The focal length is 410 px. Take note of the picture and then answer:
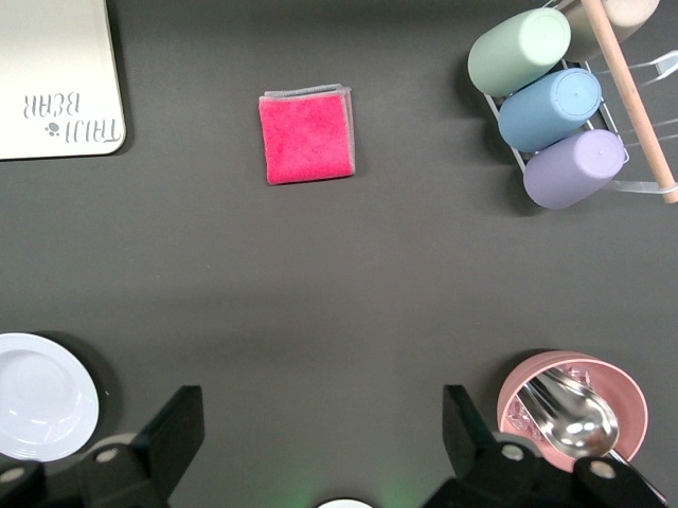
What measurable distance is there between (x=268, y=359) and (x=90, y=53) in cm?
50.1

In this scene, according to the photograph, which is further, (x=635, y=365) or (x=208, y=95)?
(x=635, y=365)

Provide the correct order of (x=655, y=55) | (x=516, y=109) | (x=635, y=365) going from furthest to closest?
(x=635, y=365) → (x=655, y=55) → (x=516, y=109)

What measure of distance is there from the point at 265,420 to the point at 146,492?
0.618 m

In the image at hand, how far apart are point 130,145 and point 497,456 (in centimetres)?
62.0

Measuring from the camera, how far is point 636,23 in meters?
0.386

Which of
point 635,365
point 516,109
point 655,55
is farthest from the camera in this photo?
point 635,365

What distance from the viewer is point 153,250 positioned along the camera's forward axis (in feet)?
2.000

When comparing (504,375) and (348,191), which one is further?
(504,375)

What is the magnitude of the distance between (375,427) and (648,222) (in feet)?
1.670

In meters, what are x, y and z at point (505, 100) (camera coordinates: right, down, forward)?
(0.199, -0.189, 0.494)

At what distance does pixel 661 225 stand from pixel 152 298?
0.758m

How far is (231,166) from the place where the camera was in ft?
1.906

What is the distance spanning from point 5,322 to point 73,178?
10.42 inches

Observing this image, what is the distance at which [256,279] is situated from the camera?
61.4 centimetres

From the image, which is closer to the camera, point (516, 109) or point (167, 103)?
point (516, 109)

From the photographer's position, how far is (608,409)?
561 millimetres

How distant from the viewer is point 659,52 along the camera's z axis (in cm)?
53.3

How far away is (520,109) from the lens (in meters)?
0.456

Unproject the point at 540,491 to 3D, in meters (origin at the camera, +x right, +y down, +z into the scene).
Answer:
(0.047, 0.056, 0.096)

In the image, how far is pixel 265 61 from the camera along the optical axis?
21.69 inches

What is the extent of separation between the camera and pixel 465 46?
54.0cm

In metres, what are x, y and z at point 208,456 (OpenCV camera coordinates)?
(-0.223, 0.335, 0.677)
